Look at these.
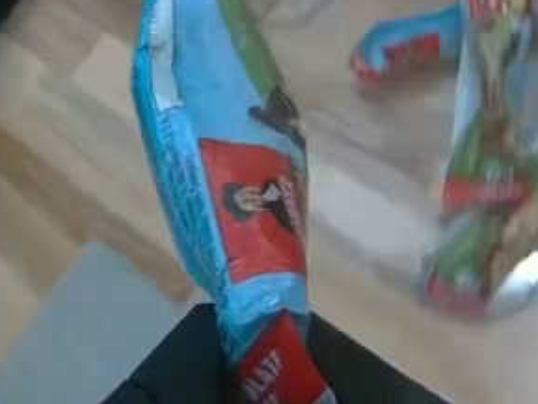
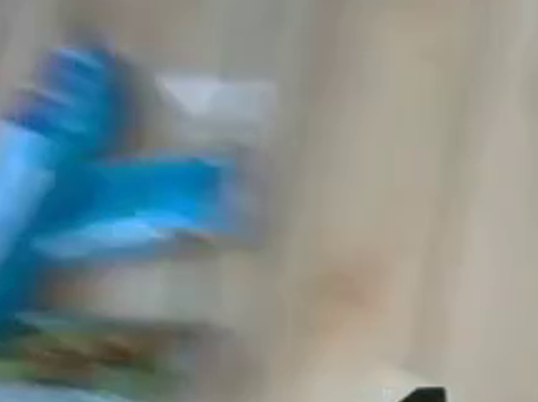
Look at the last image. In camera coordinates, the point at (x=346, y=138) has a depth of 32.0cm.
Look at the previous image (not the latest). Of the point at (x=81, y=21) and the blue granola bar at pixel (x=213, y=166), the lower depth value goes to the blue granola bar at pixel (x=213, y=166).
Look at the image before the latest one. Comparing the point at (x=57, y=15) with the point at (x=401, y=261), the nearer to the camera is the point at (x=401, y=261).
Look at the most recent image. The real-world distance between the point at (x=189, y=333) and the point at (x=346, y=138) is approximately 9.4cm.
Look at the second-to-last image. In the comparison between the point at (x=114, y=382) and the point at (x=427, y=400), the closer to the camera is the point at (x=427, y=400).
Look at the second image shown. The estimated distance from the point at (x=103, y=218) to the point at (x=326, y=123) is 8.8cm.
